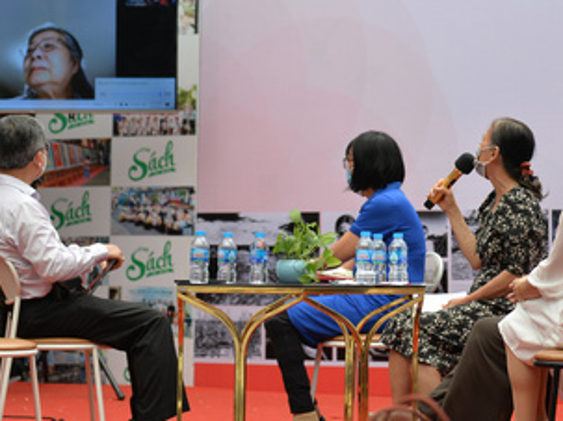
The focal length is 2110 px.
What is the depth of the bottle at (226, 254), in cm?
718.0
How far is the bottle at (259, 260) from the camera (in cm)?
720.0
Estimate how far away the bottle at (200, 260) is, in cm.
707.0
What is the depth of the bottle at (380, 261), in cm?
725.0
